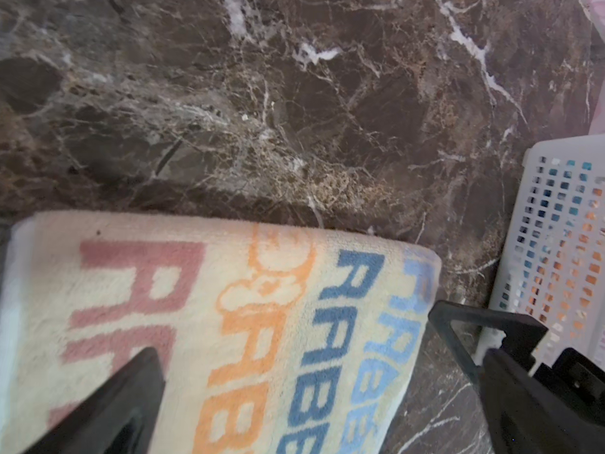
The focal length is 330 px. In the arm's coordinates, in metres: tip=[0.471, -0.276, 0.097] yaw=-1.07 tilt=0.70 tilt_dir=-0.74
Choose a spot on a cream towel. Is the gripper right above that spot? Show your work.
Cream towel: pixel (282, 317)
Where the gripper would land: (217, 271)
Error right in the image ≈ 0.035 m
Error up in the image ≈ -0.038 m
Image right, in the arm's axes = (cos(yaw), sin(yaw)) = (cos(-1.07), sin(-1.07)) = (0.480, -0.877)
Image up, in the arm's axes = (-sin(yaw), cos(yaw)) = (0.877, 0.480)
Move = error right × image right + error up × image up = 0.035 × (0.480, -0.877) + (-0.038) × (0.877, 0.480) = (-0.017, -0.049) m
Goal = tip + move = (0.471, -0.276) + (-0.017, -0.049) = (0.454, -0.325) m
Length of the move = √((-0.017)² + (-0.049)²) = 0.052 m
Lined up (within 0.02 m)? 0.052 ≥ 0.02, so no
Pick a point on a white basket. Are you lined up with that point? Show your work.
White basket: pixel (597, 183)
Where the gripper would land: (217, 271)
Error right in the image ≈ 0.336 m
Error up in the image ≈ -0.005 m (as if seen from straight overhead; perspective puts the point's pixel above the landing spot)
Image right, in the arm's axes = (cos(yaw), sin(yaw)) = (cos(-1.07), sin(-1.07)) = (0.480, -0.877)
Image up, in the arm's axes = (-sin(yaw), cos(yaw)) = (0.877, 0.480)
Move = error right × image right + error up × image up = 0.336 × (0.480, -0.877) + (-0.005) × (0.877, 0.480) = (0.157, -0.297) m
Goal = tip + move = (0.471, -0.276) + (0.157, -0.297) = (0.628, -0.573) m
Length of the move = √(0.157² + (-0.297)²) = 0.336 m
Lined up (within 0.02 m)? 0.336 ≥ 0.02, so no
